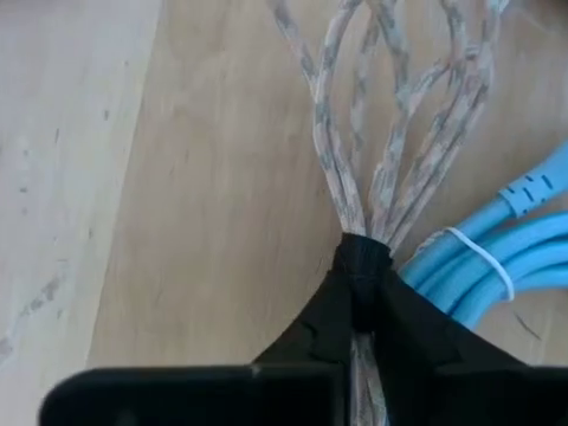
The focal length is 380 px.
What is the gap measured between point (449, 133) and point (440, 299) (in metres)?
0.049

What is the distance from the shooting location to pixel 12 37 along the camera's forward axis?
10.9cm

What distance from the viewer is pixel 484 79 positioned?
0.364 ft

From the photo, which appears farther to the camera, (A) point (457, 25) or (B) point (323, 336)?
(A) point (457, 25)

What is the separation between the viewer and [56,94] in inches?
4.34

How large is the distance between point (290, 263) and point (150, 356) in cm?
4.8

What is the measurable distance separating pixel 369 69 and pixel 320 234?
50mm

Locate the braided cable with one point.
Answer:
(357, 231)

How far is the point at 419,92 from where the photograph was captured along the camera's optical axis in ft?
0.358

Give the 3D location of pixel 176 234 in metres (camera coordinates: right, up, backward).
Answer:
(-0.030, -0.006, -0.112)

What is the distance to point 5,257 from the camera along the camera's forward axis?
0.112 metres

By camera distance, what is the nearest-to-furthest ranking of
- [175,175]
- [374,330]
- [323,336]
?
[323,336]
[374,330]
[175,175]

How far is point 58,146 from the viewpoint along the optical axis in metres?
0.111

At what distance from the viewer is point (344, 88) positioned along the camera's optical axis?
0.108 meters

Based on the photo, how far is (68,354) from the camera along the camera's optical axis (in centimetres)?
11.3

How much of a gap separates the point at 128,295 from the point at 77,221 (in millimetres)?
25

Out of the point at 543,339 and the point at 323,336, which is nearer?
the point at 323,336

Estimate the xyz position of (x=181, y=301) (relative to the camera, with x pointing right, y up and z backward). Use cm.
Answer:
(-2.9, -2.5, -11.3)
